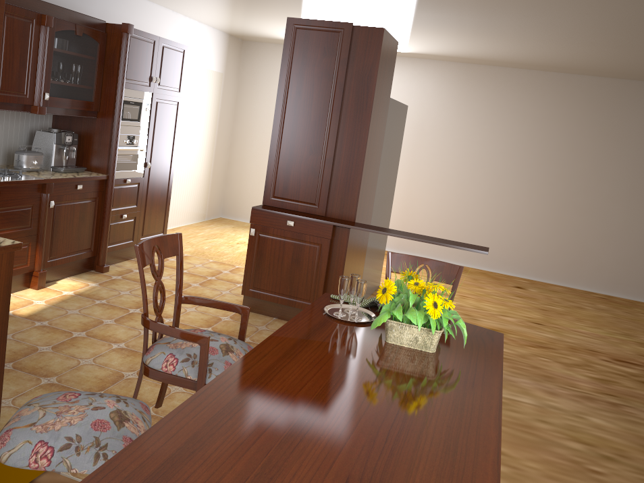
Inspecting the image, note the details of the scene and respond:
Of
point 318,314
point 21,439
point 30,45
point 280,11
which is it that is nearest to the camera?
point 21,439

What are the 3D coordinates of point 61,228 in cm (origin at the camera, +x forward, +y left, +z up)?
(446, 196, 10)

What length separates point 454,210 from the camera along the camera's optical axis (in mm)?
7404

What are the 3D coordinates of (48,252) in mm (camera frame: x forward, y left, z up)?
(4407, 2019, -81)

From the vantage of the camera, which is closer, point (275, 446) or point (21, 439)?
point (275, 446)

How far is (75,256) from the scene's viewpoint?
4.69 metres

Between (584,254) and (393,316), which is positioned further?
(584,254)

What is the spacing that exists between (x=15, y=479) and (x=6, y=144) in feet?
9.99

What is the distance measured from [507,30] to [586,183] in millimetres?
2817

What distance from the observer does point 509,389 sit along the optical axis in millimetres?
3842

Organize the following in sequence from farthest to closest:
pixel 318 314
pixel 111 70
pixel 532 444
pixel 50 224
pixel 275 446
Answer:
pixel 111 70
pixel 50 224
pixel 532 444
pixel 318 314
pixel 275 446

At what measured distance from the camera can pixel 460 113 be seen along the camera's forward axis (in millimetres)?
7210

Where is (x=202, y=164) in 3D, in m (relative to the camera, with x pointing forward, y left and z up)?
(7.53, 1.53, 0.98)

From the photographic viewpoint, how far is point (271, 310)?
14.7 ft

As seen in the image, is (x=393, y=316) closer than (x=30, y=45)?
Yes

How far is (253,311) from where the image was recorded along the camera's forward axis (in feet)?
14.8

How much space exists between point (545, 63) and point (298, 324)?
5285mm

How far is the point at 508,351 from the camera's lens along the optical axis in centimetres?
456

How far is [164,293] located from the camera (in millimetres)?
2357

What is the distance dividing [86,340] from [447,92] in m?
5.26

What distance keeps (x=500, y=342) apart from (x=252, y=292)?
2.48 meters

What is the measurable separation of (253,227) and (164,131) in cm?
176

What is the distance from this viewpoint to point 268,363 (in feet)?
5.76
